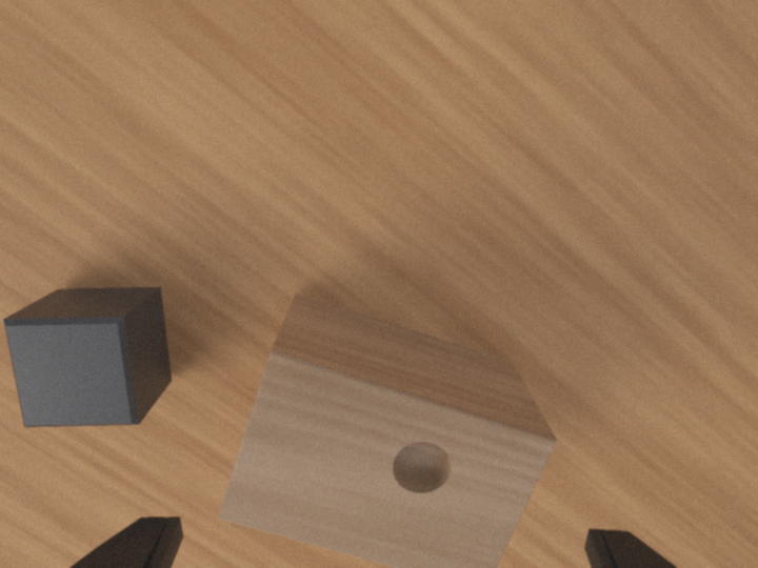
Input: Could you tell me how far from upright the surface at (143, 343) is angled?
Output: Approx. 0°.
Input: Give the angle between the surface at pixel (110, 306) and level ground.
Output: Approx. 90°.
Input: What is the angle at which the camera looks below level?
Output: Approx. 74°.
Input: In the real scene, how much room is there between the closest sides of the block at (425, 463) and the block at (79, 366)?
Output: Approx. 1.2 inches.
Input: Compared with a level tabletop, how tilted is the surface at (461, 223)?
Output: Approx. 0°.
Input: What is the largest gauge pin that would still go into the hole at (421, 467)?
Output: Approx. 0.6 inches.
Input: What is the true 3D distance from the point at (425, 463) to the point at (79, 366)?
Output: Approx. 3.8 inches.
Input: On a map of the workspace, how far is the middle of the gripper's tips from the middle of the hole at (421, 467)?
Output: Approx. 0.4 inches.
